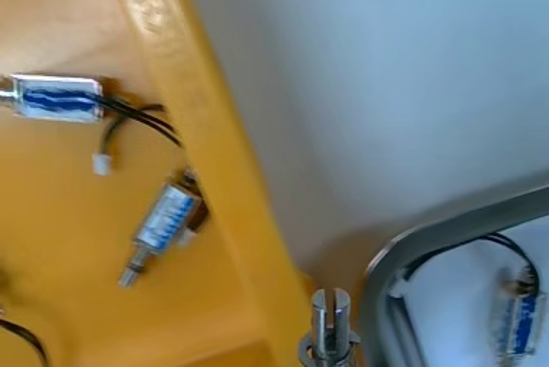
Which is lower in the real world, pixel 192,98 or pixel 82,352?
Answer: Pixel 82,352 is lower.
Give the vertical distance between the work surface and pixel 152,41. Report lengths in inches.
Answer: Its height is 2.6 inches.
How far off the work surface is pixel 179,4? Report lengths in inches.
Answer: Its height is 2.6 inches.
